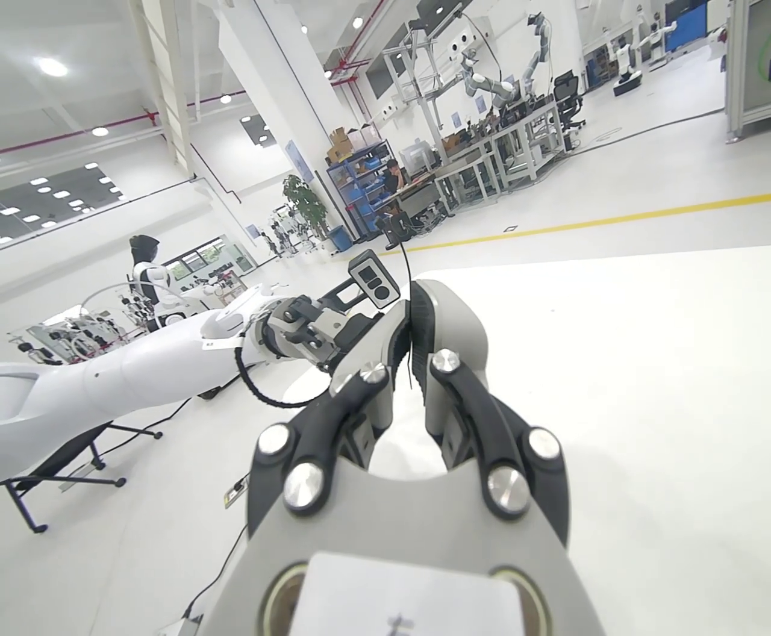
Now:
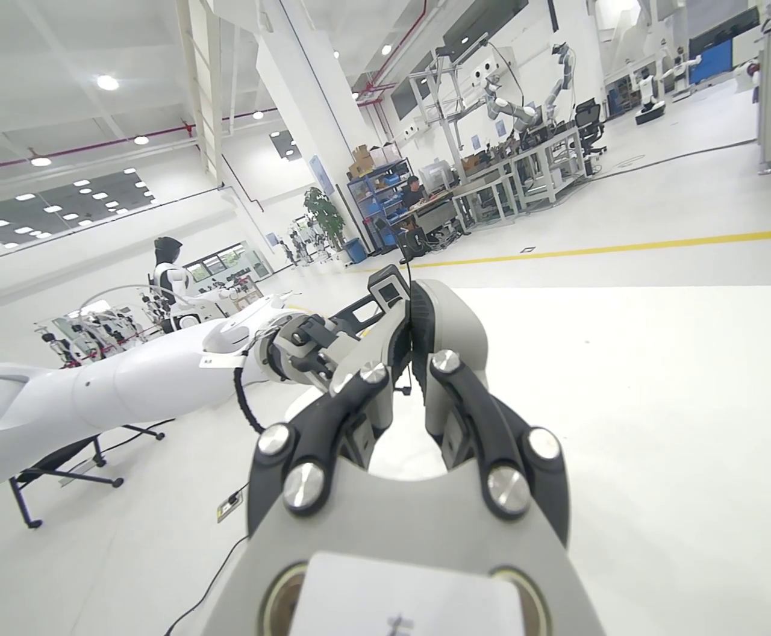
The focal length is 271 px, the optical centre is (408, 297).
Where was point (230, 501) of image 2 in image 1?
[236, 488]
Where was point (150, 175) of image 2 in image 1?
[115, 169]
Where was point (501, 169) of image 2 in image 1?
[482, 148]
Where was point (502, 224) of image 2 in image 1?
[485, 204]
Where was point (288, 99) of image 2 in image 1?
[257, 80]
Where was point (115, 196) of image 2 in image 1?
[78, 193]
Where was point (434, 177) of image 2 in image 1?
[415, 159]
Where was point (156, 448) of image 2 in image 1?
[155, 447]
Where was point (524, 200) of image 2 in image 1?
[506, 179]
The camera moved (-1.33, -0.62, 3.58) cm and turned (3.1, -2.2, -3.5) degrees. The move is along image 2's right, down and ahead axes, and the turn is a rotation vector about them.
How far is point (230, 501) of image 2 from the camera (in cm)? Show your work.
Match in image 1: (236, 488)
Lens distortion: small
Without the rotation = (236, 488) rotated by (-3.1, 2.2, 3.5) degrees = (232, 495)
Disparity in y = 495 - 501 = -6 px, too small to triangulate
Depth ~ 138.2 cm
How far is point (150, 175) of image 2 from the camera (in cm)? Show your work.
Match in image 1: (115, 169)
Lens distortion: small
Without the rotation = (115, 169) rotated by (-3.1, 2.2, 3.5) degrees = (151, 175)
Disparity in x = 151 - 150 = 1 px, too small to triangulate
Depth ~ 622.8 cm
